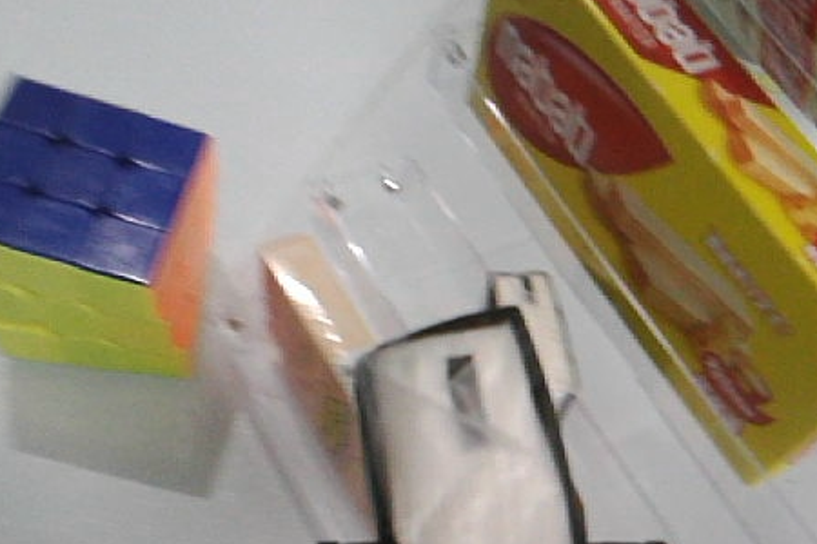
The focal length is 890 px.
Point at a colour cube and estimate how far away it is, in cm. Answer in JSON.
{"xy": [75, 223], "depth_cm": 37.6}
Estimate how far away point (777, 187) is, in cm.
27.1
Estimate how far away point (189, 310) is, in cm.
43.2
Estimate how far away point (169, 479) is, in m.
0.43
